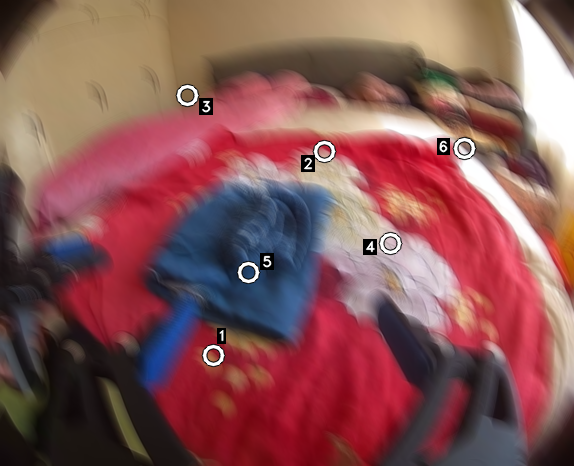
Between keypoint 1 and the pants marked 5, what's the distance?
8.8 cm
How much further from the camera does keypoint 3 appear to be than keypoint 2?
177.8 cm
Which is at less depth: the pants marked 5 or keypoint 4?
the pants marked 5
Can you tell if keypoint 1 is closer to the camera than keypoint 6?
yes
